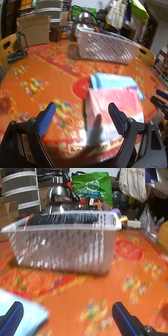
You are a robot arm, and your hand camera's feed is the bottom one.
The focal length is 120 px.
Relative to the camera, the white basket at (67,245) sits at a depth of 26 cm.
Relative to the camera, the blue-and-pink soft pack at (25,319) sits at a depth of 15 cm.
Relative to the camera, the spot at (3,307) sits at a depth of 16 cm.
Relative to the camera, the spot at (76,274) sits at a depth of 31 cm.
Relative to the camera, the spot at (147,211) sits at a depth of 81 cm.
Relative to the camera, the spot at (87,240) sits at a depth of 25 cm.
